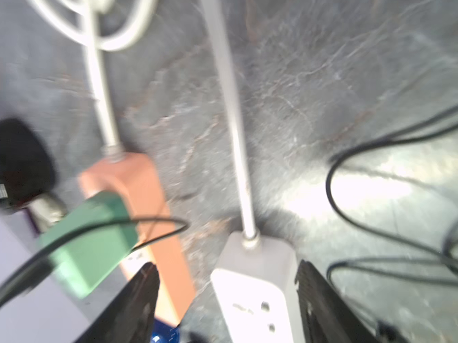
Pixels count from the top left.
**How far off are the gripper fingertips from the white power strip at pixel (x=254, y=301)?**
0.066 m

